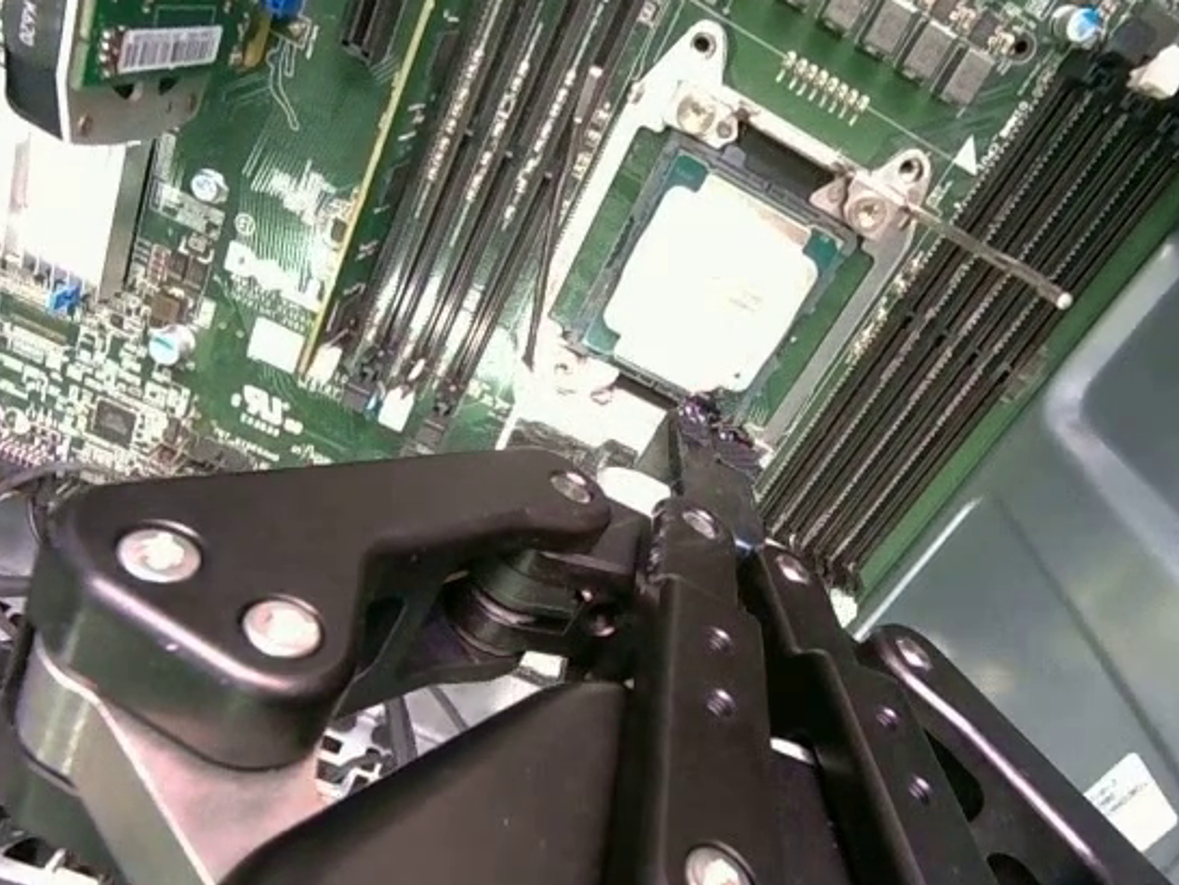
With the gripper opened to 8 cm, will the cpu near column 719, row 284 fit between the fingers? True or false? true
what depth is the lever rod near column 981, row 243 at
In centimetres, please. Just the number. 20.4
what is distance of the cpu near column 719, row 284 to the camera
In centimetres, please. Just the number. 20.8
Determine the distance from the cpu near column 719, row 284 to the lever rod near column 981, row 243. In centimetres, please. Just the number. 6.3
